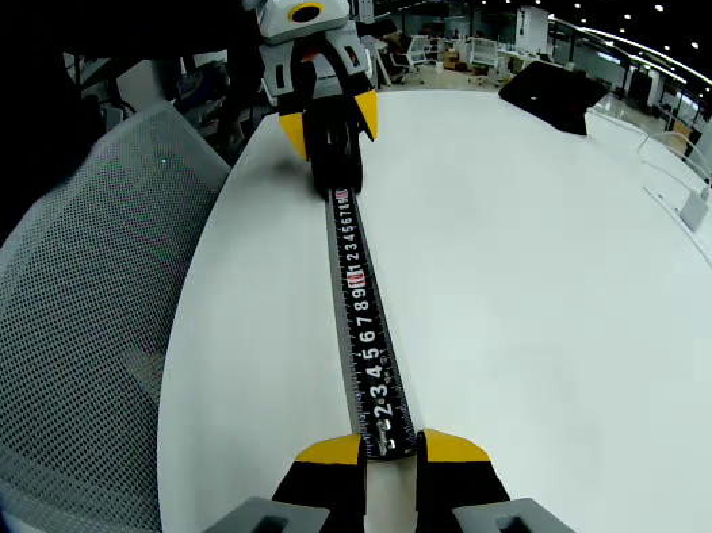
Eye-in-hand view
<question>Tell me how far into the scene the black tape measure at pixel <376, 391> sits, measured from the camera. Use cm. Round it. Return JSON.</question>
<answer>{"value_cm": 13}</answer>
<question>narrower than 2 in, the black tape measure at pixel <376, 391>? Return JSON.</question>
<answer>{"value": true}</answer>
